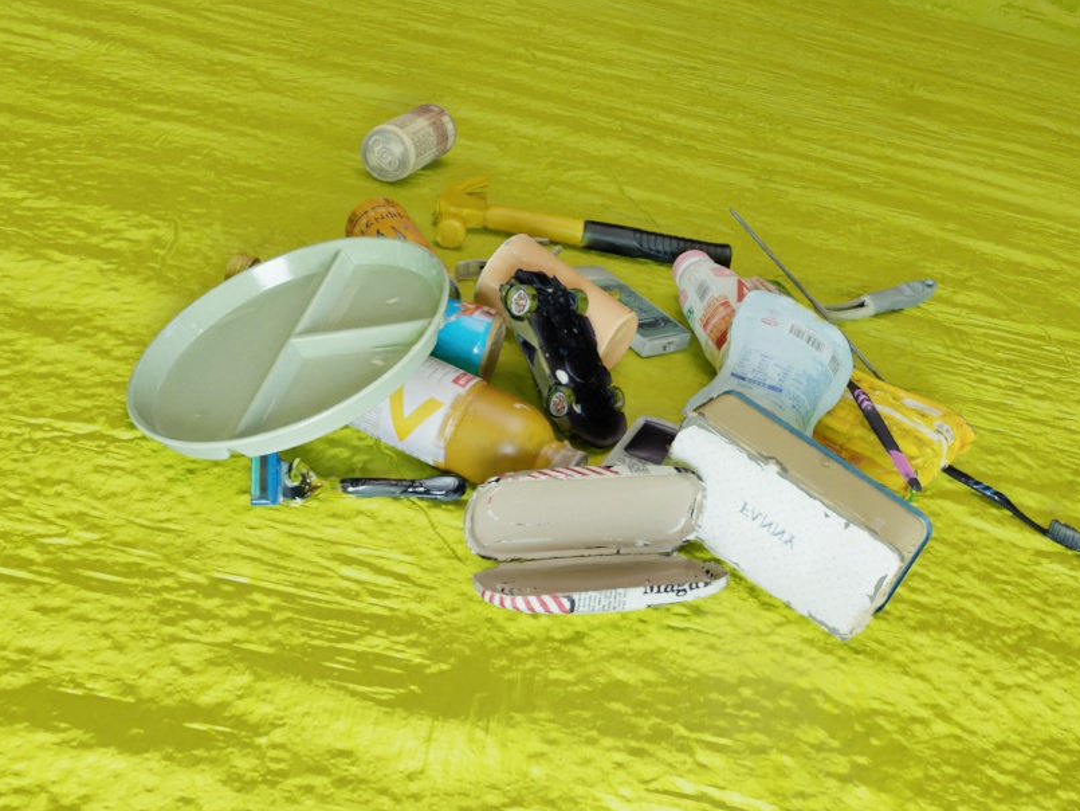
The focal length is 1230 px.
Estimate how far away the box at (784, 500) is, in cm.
80.5
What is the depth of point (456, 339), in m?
0.917
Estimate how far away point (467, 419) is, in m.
0.809
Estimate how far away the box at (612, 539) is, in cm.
75.3
